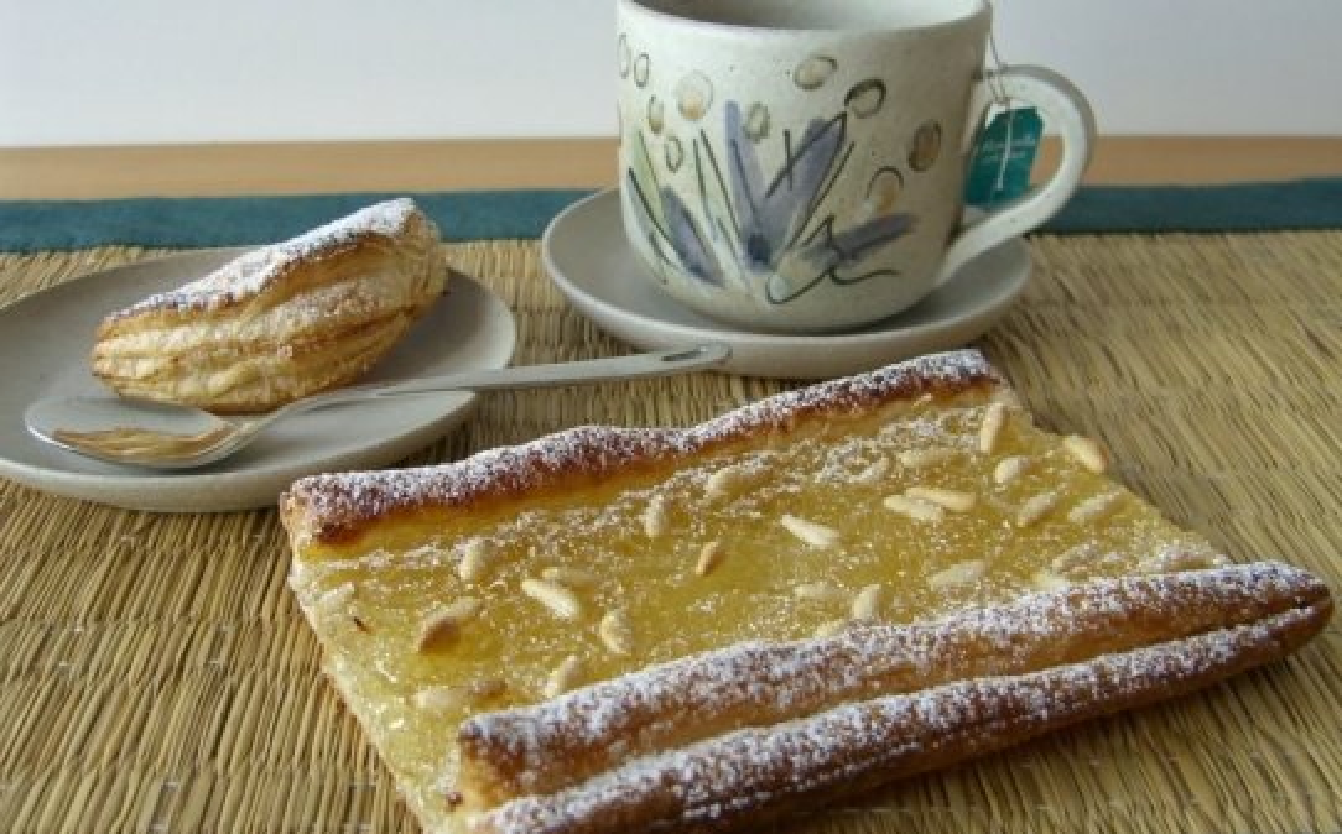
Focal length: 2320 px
Distance (point <798, 6>, the metal spoon seen at <231, 434>) - 20 cm
the small puff pastry seen at <278, 315> distance from viewpoint - 54 cm
the green tea bag tag seen at <1004, 157> distance from viewpoint - 61 cm
point <246, 216> observed depth - 68 cm
the metal spoon distance from viewpoint - 52 cm
the white plate seen at <672, 325> camera range - 58 cm
